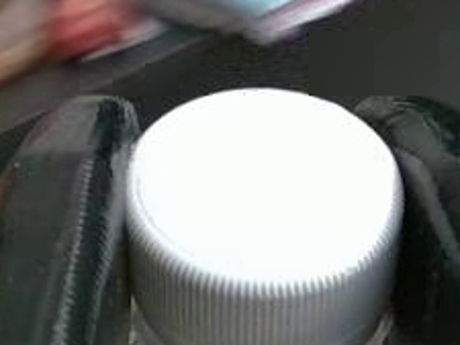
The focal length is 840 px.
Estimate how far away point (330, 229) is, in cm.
7.5
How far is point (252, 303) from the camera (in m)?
0.07
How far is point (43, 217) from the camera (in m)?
0.07
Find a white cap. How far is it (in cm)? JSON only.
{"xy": [266, 196], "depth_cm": 7.8}
